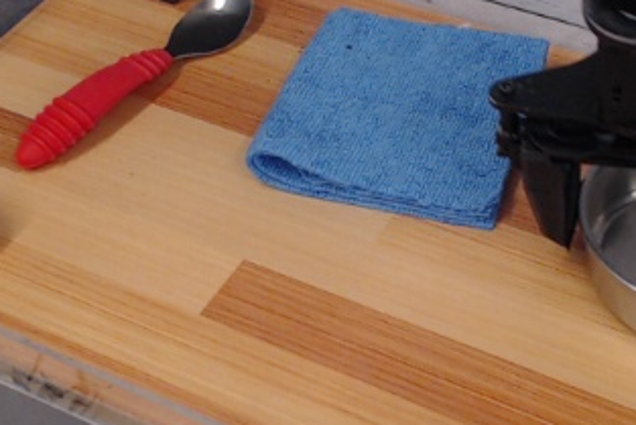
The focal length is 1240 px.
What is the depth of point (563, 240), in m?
0.446
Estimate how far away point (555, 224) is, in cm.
43.9
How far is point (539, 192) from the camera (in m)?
0.426
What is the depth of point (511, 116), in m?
0.418
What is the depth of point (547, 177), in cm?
41.9
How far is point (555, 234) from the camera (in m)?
0.444
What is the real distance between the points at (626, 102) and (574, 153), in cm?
3.8
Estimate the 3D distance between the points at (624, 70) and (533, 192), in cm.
6.6
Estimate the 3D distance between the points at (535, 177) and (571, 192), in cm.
2.6
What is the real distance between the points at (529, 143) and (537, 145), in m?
0.003
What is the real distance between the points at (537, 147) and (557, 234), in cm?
4.4
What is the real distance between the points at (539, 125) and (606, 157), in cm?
2.6
